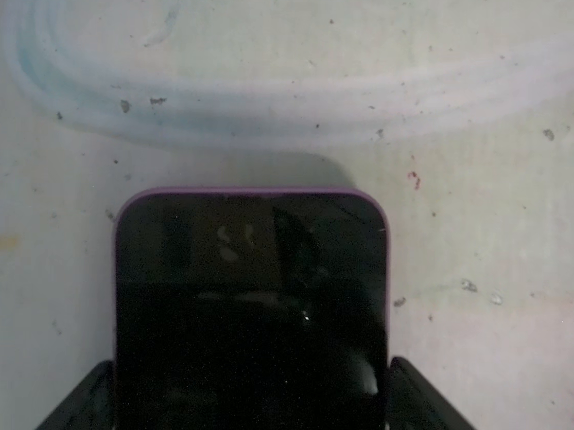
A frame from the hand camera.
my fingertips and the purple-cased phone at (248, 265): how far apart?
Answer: About 3.0 cm
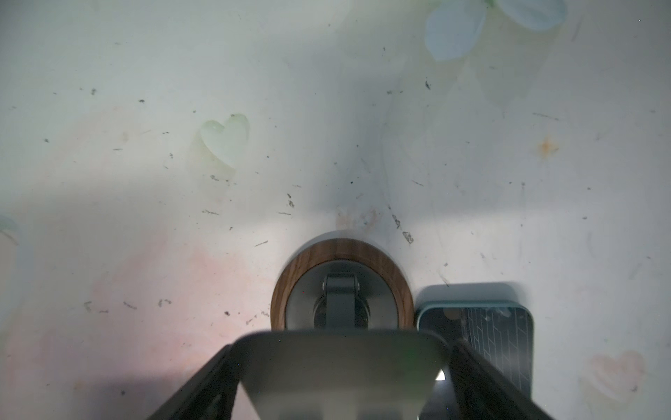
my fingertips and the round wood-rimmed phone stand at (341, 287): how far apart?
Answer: About 4.3 cm
